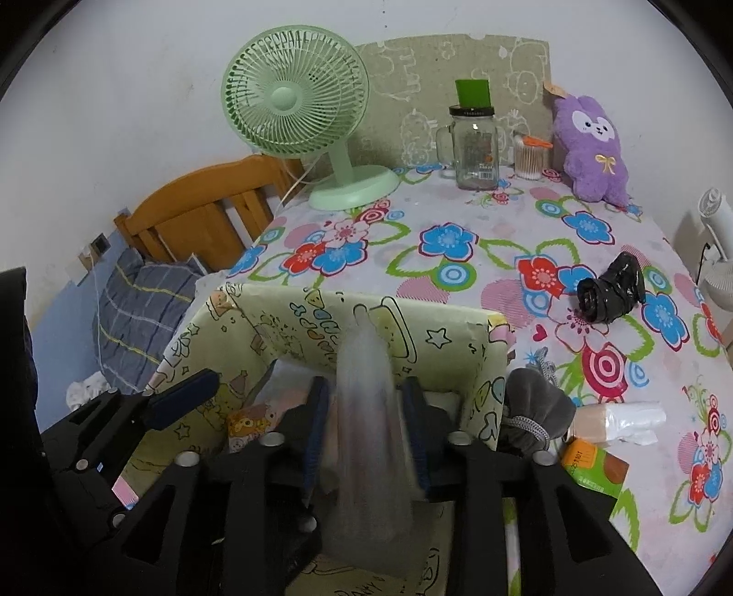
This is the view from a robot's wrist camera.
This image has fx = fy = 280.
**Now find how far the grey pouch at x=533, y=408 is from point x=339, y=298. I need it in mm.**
around 132 mm

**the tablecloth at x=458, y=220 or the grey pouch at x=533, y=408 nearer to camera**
the grey pouch

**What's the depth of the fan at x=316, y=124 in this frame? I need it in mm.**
around 308 mm

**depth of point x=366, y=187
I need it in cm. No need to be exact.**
around 43 cm

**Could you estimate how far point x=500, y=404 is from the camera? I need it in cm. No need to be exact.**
around 9 cm

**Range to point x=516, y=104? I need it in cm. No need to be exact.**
around 36 cm

